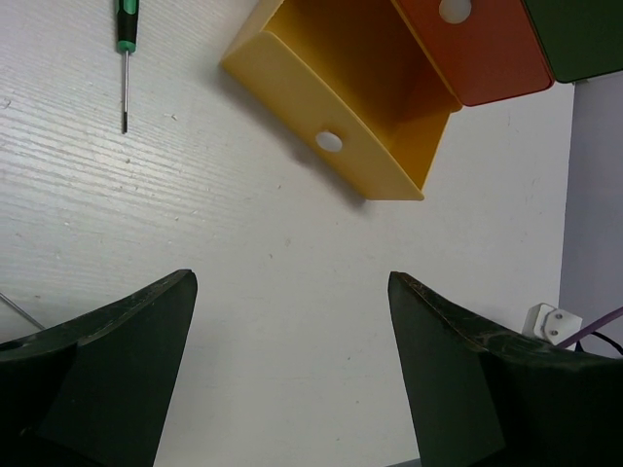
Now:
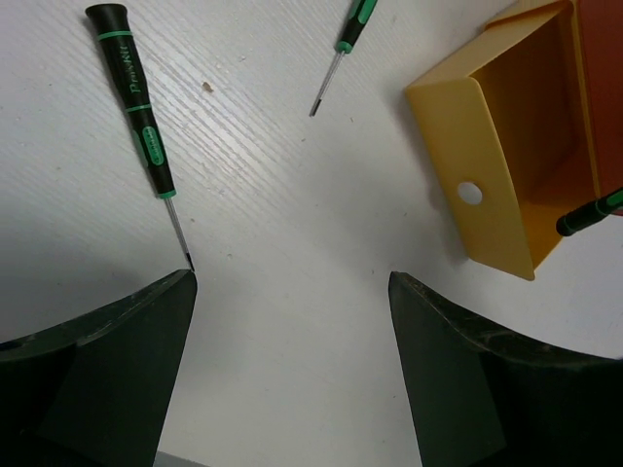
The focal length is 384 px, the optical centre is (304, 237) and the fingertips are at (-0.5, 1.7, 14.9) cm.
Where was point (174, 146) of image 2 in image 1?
out of view
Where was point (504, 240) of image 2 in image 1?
[382, 173]
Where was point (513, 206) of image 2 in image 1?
[374, 141]
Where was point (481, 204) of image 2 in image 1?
[344, 149]
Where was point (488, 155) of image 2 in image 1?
[325, 100]
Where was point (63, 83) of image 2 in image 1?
out of view
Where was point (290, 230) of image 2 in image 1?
[159, 256]
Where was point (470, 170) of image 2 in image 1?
[318, 120]
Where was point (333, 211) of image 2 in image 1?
[199, 217]
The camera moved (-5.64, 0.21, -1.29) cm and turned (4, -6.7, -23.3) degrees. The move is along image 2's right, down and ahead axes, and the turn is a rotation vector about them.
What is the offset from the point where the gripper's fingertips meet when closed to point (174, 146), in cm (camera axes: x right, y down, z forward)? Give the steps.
Match in image 1: out of view, so can't triangulate
Depth by eye ≈ 22.0 cm
Right of the camera = (x - centre x) × depth / focal length = (174 - 304) × 22.0 / 384 = -7.4 cm
Down from the camera = (y - centre y) × depth / focal length = (146 - 237) × 22.0 / 384 = -5.2 cm
Offset = (right, down, depth) - fingertips = (-7.4, -5.2, 22.0) - (-0.5, 1.7, 14.9) = (-6.9, -6.9, 7.1) cm
Would the fingertips close on that exact spot? no
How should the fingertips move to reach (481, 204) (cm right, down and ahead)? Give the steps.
Match in image 1: (344, 149)
Lens distortion: small
Without the rotation = (344, 149) rotated by (-4, 6.7, 23.3) degrees = (415, 207)
Disparity in x = 415 - 481 = -66 px
Pixels from centre = 415 - 304 = 111 px
Depth = (focal length × move right - pixels from centre × move ahead) / disparity = (384 × (-5.64) - 111 × (-1.29)) / (-66) = (-2165.76 - (-143.19)) / (-66) = -2022.57 / (-66) = 30.6 cm
Right of the camera = (x - centre x) × depth / focal length = (481 - 304) × 30.6 / 384 = 14.1 cm
Down from the camera = (y - centre y) × depth / focal length = (204 - 237) × 30.6 / 384 = -2.6 cm
Offset = (right, down, depth) - fingertips = (14.1, -2.6, 30.6) - (-0.5, 1.7, 14.9) = (14.6, -4.3, 15.7) cm
Would the fingertips close on that exact spot? no
